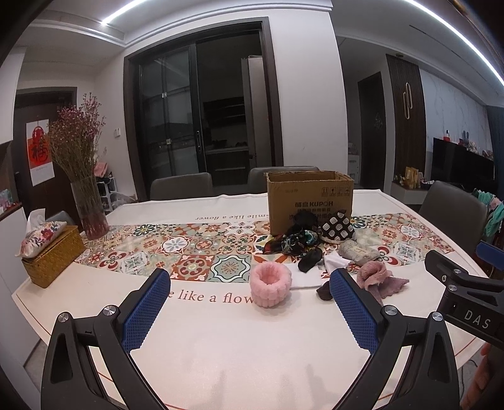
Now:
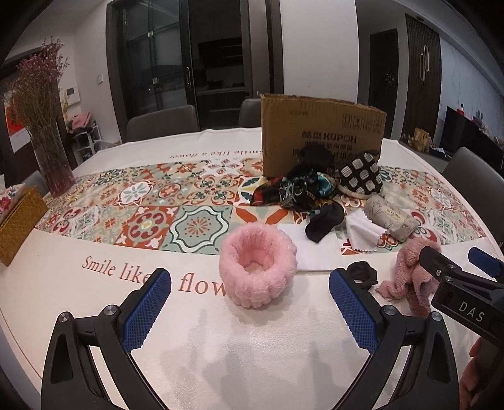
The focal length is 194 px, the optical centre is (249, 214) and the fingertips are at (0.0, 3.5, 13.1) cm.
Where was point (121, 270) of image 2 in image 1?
[179, 294]
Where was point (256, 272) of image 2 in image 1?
[270, 284]
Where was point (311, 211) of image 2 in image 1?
[301, 254]
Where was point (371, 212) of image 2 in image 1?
[342, 251]
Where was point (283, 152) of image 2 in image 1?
[283, 217]
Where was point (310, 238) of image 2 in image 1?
[301, 270]
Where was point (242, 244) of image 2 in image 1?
[261, 273]
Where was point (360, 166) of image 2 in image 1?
[335, 222]
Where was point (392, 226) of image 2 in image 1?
[357, 258]
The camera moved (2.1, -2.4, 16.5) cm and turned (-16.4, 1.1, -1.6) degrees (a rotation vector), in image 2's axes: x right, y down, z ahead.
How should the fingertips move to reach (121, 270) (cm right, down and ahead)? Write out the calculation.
Match in image 1: (179, 294)
Lens distortion: too large to triangulate
Estimated depth ≈ 21.2 cm
Right of the camera ≈ -17.2 cm
Down from the camera ≈ 7.5 cm
From the fingertips = (right, down, depth) − fingertips = (-17.2, 7.5, 21.2) − (0.0, 3.5, 13.1) = (-17.2, 4.0, 8.1) cm
Between the fingers? no
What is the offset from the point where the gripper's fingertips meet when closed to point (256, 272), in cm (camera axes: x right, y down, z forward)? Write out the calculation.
Match in image 1: (270, 284)
Lens distortion: too large to triangulate
Estimated depth ≈ 20.2 cm
Right of the camera ≈ 0.8 cm
Down from the camera ≈ 6.3 cm
From the fingertips = (right, down, depth) − fingertips = (0.8, 6.3, 20.2) − (0.0, 3.5, 13.1) = (0.8, 2.8, 7.1) cm
Between the fingers? no
